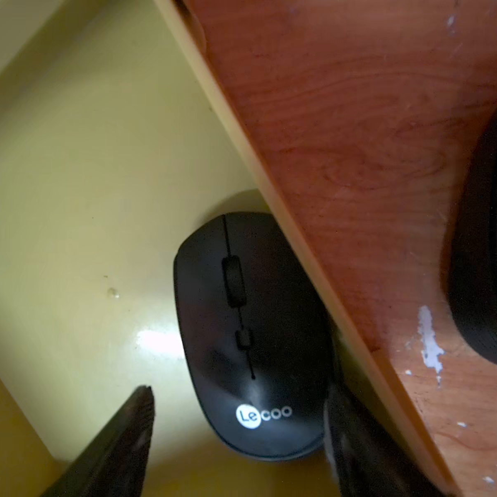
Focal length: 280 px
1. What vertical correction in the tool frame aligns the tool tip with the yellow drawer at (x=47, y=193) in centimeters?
Up 4.7 centimetres.
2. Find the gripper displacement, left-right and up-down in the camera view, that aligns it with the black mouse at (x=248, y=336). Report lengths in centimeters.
Right 0.1 centimetres, up 1.6 centimetres.
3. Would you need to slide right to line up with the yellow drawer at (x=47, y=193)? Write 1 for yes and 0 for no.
0
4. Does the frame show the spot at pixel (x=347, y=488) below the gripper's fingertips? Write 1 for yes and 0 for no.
1.
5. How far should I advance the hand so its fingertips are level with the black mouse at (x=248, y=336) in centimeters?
1.2 centimetres.
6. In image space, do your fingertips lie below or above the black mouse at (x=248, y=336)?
Below.
